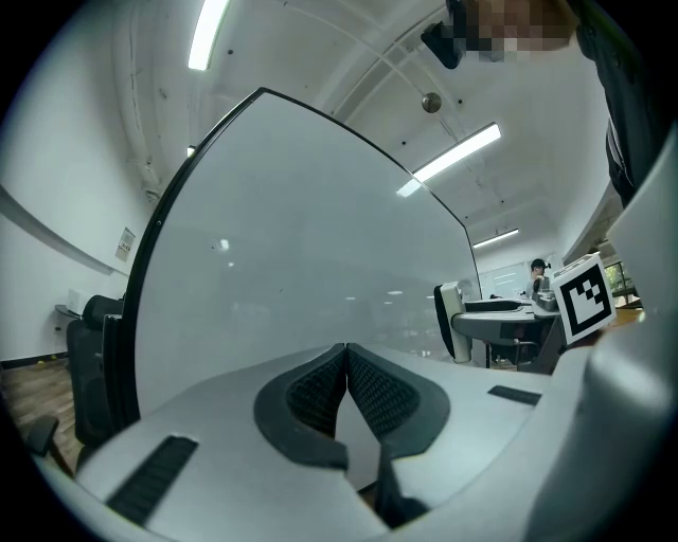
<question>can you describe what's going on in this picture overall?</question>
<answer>it's a fisheye view of an indoor office-like room with white walls and long ceiling lights. a big framed board stands in front of the camera, with gripper jaws at the bottom and an office chair on the left. someone is close by at the top right, and another person is in the background near a desk.</answer>
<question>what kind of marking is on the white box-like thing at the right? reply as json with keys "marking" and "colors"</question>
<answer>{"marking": "square fiducial-style marker", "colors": ["black", "white"]}</answer>
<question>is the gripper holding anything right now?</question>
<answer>nothing that i can see</answer>
<question>What distance is the surface at (412, 360) from the camera at (centimeters)?</question>
<answer>7.8</answer>
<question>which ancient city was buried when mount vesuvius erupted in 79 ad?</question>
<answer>pompeii</answer>
<question>Can you tell how far the whiteboard at (297, 254) is from the camera (centimeters)?</question>
<answer>22.3</answer>
